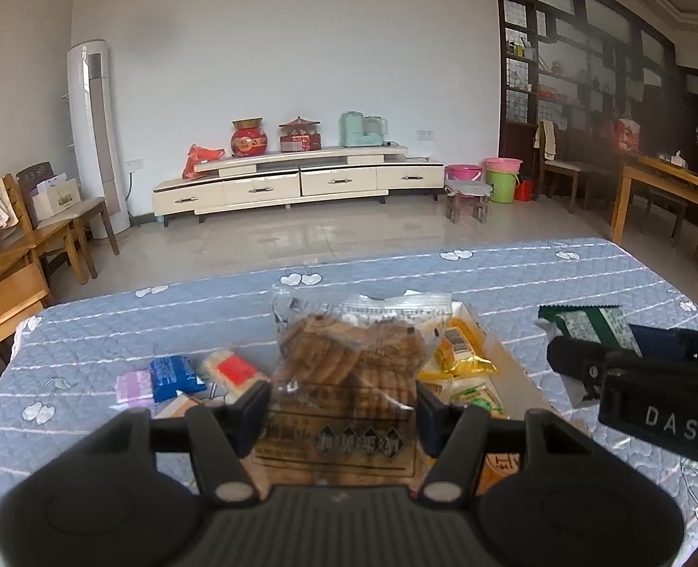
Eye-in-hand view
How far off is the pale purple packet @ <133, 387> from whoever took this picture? Approximately 31.7 cm.
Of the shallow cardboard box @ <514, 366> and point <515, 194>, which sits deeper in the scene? Point <515, 194>.
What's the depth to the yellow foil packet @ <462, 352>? Approximately 32.5 cm.
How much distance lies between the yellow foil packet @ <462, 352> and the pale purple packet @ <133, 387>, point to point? Approximately 33.9 cm.
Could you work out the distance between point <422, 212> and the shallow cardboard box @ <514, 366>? Approximately 220.2 cm.
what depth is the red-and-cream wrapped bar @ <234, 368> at Approximately 34.1 cm.
